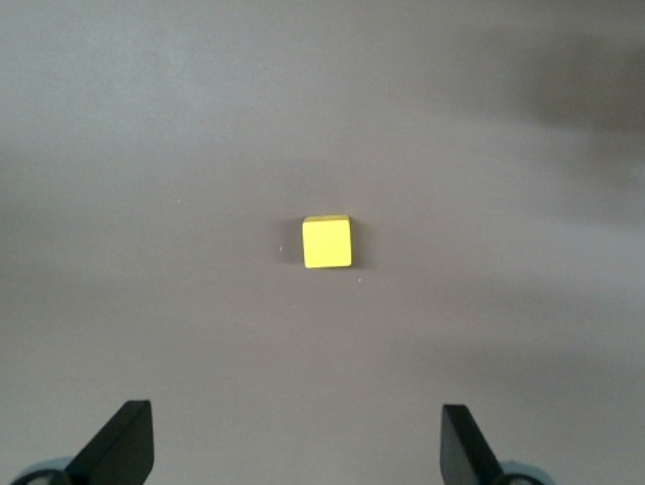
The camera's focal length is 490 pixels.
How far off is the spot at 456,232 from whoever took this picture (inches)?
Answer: 21.6 inches
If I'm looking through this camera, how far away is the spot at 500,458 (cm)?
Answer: 58.3 centimetres
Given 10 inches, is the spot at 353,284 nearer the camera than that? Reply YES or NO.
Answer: NO
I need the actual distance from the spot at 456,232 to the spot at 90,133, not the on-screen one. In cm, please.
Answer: 43.2 centimetres
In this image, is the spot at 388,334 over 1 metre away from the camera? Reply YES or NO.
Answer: NO
